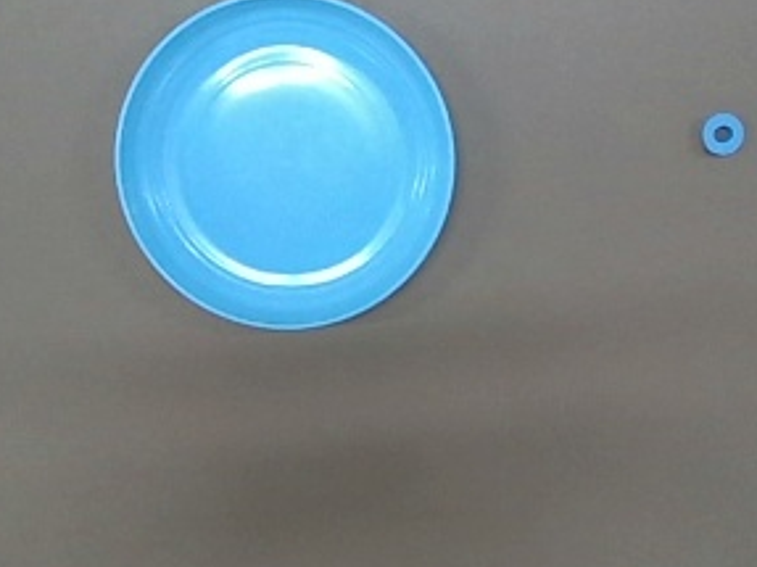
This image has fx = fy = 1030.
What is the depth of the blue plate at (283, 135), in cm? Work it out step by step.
True size ≈ 19.9 cm
Edge pixels: (165, 40), (406, 280)
Size in pixels = √((406 − 165)² + (280 − 40)²) = 340 px
Distance = focal length × true size ÷ size in pixels = 1030 × 19.9 ÷ 340 = 60.3 cm
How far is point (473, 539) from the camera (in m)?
0.650
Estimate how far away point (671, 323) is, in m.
0.633
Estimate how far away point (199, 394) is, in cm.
63.8
